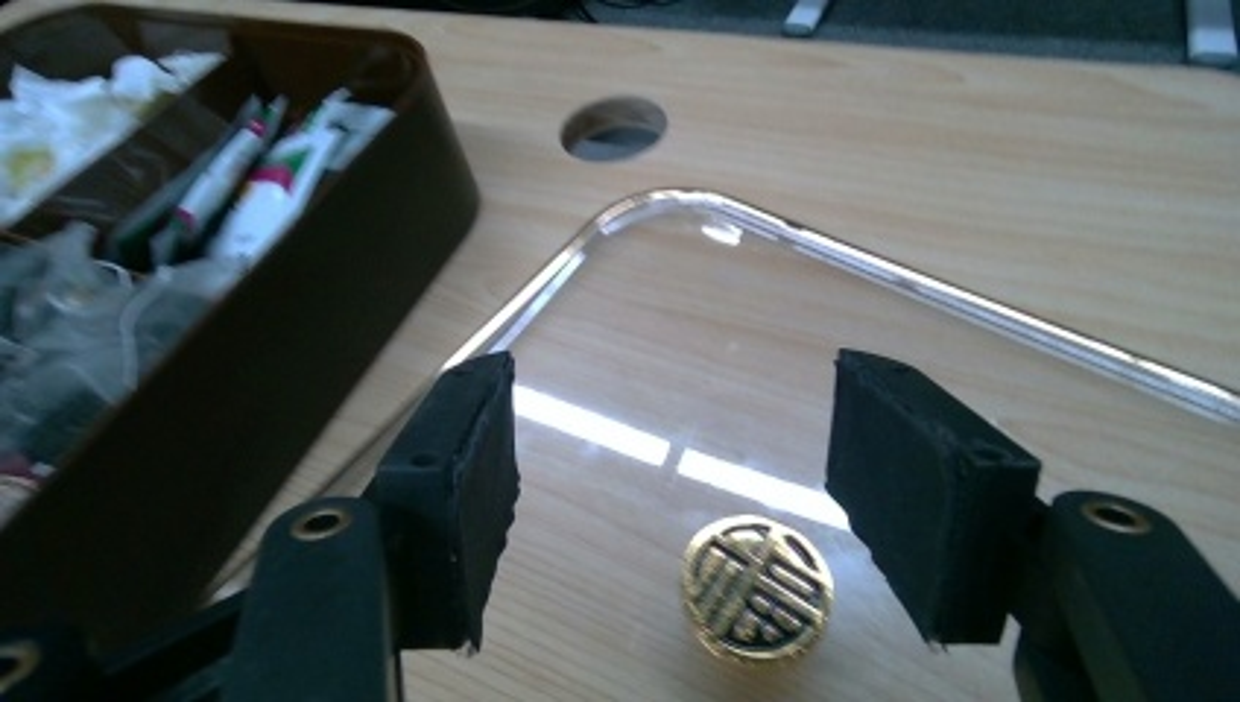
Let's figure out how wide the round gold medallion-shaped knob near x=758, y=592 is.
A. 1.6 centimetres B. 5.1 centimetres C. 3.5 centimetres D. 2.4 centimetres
C
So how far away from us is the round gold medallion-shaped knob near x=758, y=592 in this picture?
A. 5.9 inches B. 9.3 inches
A
